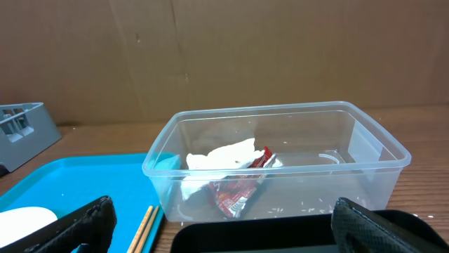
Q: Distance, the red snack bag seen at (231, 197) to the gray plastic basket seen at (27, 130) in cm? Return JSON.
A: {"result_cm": 53.2}
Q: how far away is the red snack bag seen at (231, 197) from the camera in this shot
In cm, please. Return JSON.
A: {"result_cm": 29.2}
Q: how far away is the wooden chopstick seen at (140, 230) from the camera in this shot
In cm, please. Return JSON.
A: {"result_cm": 30.8}
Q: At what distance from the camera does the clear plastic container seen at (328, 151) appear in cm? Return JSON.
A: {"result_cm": 43.2}
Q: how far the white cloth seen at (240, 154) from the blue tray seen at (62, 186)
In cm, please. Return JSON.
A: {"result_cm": 34.2}
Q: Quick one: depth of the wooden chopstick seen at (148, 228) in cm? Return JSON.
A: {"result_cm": 31.1}
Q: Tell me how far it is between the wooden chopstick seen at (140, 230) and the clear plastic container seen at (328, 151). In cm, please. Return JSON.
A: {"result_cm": 35.0}
